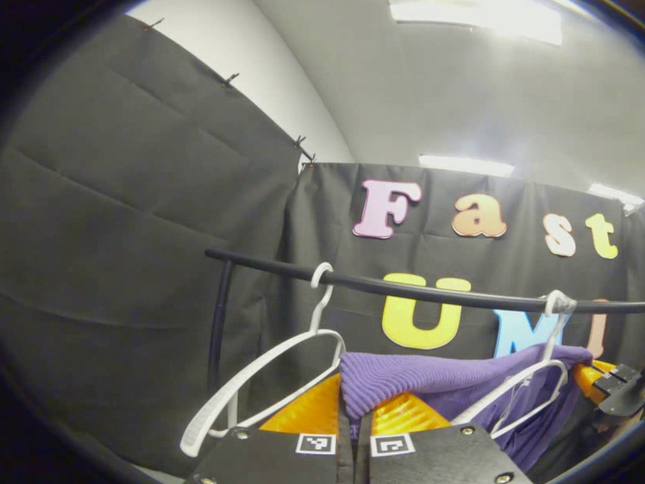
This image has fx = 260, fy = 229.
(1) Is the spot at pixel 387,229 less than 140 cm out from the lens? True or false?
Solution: True
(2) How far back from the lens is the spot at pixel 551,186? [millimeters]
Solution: Looks like 812 mm.
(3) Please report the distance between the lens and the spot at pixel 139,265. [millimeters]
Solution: Estimated at 583 mm.
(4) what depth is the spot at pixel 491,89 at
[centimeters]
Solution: Roughly 126.0 cm from the viewpoint.
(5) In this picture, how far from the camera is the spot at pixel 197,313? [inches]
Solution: Around 29.5 in.
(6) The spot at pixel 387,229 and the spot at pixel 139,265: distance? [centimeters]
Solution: That's roughly 92.1 cm.
